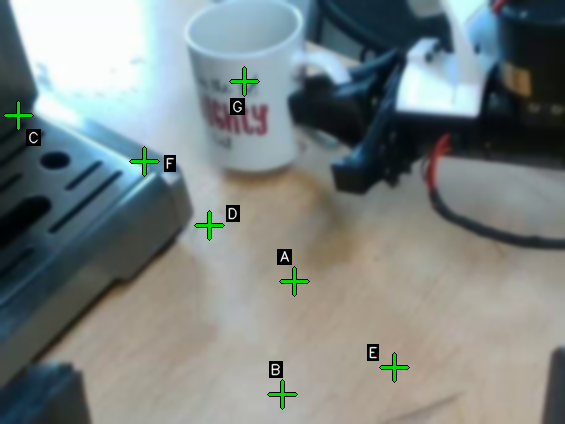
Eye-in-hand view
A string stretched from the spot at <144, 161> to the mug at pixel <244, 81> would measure 8.3 cm.
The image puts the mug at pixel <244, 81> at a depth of 49.2 cm.
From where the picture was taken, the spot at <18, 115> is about 51.2 cm away.
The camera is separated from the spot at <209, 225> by 53.4 cm.
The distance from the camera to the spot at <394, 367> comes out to 46.5 cm.
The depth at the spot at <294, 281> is 50.6 cm.
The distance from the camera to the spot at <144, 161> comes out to 49.3 cm.
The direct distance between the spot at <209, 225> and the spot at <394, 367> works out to 16.5 cm.
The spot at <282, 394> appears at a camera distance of 44.4 cm.
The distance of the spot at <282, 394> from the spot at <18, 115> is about 25.6 cm.
